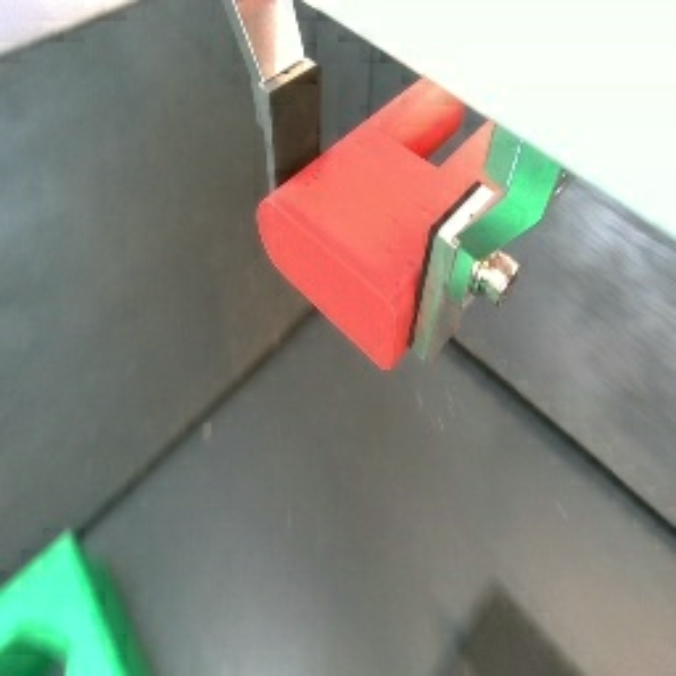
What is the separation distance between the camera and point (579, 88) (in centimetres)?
6.0

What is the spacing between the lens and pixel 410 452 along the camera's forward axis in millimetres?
308

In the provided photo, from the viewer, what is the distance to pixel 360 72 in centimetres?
38.5

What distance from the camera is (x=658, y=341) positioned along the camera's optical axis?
28.1 cm

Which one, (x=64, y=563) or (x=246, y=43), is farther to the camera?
(x=64, y=563)

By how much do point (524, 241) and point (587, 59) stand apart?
0.950ft

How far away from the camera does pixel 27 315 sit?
0.251 meters

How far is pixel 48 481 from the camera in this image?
0.259 m

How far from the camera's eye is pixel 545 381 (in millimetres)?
313

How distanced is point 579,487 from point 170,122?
0.355 meters

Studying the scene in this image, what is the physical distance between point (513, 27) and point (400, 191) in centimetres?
8.7

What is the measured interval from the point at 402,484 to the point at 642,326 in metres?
0.187

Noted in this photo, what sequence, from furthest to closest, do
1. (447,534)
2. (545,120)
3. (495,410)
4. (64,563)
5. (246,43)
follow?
1. (495,410)
2. (447,534)
3. (64,563)
4. (246,43)
5. (545,120)

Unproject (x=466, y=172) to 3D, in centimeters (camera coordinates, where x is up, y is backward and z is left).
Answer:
(4.7, -15.4, -5.1)

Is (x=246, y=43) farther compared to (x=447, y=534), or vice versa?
(x=447, y=534)

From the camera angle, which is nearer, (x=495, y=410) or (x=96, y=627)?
(x=96, y=627)

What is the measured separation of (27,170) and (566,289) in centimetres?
36.9

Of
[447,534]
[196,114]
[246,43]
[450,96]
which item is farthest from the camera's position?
[196,114]

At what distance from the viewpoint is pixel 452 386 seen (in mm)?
336

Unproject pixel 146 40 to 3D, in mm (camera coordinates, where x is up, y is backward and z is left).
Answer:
(156, -284, 128)

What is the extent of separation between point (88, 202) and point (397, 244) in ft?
0.743

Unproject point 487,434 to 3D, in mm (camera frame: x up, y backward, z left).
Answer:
(-54, -316, -120)

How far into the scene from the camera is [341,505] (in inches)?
11.35
